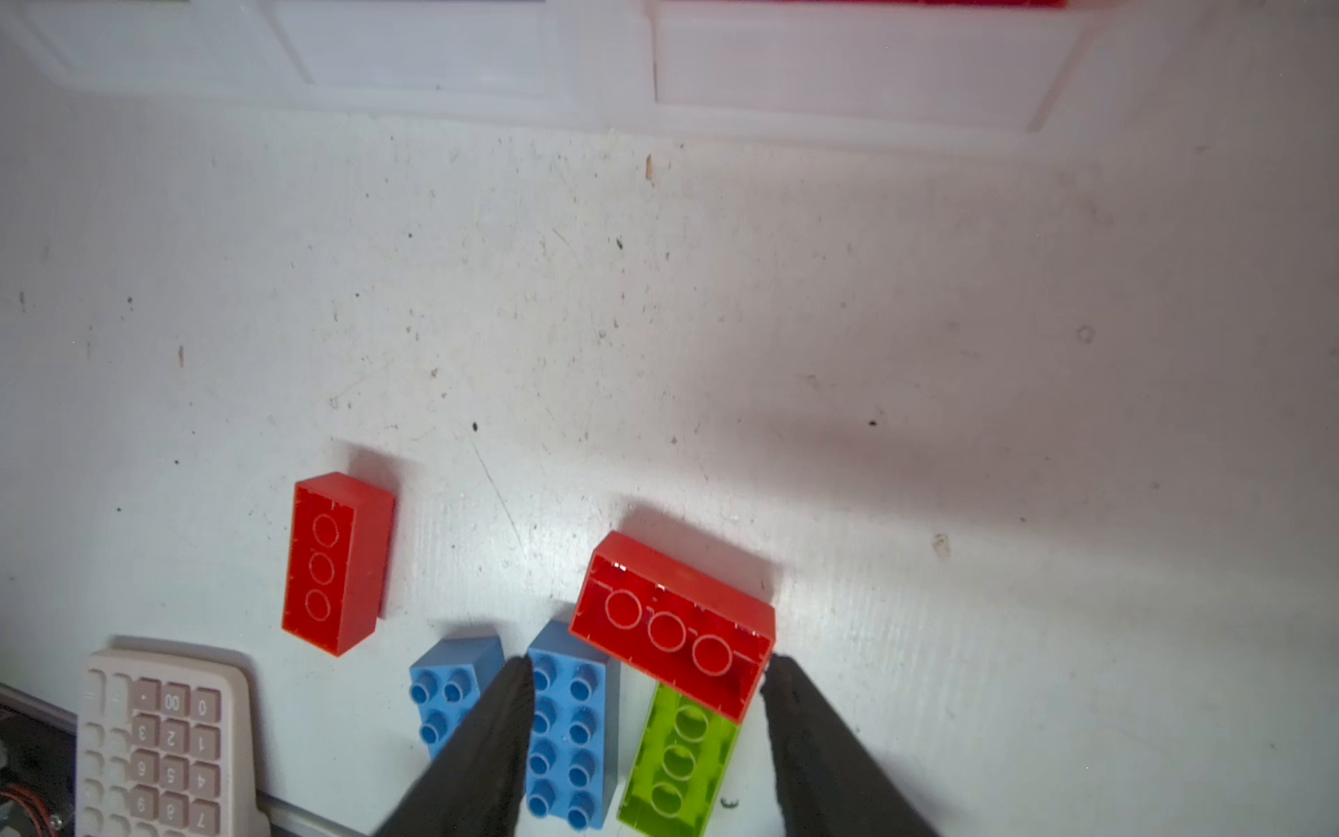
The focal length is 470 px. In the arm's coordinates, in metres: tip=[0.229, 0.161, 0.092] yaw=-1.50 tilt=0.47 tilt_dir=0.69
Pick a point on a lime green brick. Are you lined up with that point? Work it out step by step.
Lime green brick: pixel (685, 748)
Spot straight below the gripper: (701, 541)
Error right in the picture ≈ -0.003 m
Error up in the picture ≈ -0.069 m
Picture right, in the arm's axes = (cos(yaw), sin(yaw)) = (cos(-1.50), sin(-1.50)) = (0.071, -0.997)
Picture up, in the arm's axes = (-sin(yaw), cos(yaw)) = (0.997, 0.071)
Move = error right * picture right + error up * picture up = -0.003 * (0.071, -0.997) + (-0.069) * (0.997, 0.071) = (-0.069, -0.002) m
New position = tip + move = (0.229, 0.161) + (-0.069, -0.002) = (0.160, 0.159) m
Distance to move = sqrt((-0.069)^2 + (-0.002)^2) = 0.069 m
Lined up (within 0.02 m)? 0.069 >= 0.02, so no
